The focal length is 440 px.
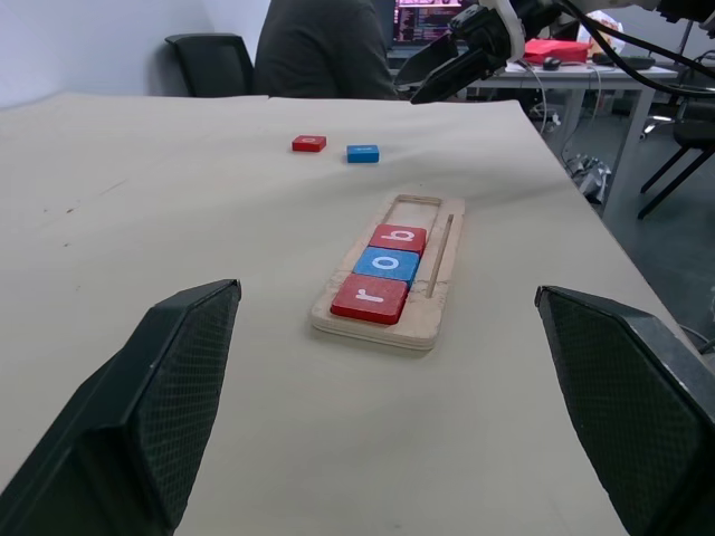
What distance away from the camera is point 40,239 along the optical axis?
0.945 feet

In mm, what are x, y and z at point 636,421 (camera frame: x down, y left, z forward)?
(23, -43, 67)

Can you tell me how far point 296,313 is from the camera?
21.8 centimetres

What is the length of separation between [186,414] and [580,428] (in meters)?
0.072

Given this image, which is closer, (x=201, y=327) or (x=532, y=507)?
(x=201, y=327)

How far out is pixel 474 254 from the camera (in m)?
0.266

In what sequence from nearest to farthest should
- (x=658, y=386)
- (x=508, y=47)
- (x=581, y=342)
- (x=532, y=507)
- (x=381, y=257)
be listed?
1. (x=658, y=386)
2. (x=581, y=342)
3. (x=532, y=507)
4. (x=381, y=257)
5. (x=508, y=47)

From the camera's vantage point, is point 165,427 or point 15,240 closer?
point 165,427

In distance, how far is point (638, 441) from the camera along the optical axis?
0.066 meters

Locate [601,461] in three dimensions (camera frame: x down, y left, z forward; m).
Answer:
(0.033, -0.043, 0.076)

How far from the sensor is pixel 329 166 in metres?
0.410

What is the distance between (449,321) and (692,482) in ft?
0.503

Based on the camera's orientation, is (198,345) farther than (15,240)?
No

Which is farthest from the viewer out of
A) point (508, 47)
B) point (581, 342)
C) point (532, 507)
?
point (508, 47)

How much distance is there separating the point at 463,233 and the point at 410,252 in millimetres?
70

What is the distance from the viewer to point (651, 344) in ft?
0.220

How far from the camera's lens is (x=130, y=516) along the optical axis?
0.198ft

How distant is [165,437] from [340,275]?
0.534 feet

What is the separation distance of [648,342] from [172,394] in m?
0.074

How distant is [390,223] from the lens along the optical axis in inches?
11.35

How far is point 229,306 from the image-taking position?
0.096 meters

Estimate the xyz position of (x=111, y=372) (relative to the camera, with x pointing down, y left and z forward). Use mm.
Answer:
(14, 35, 62)

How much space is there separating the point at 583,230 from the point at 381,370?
191 millimetres
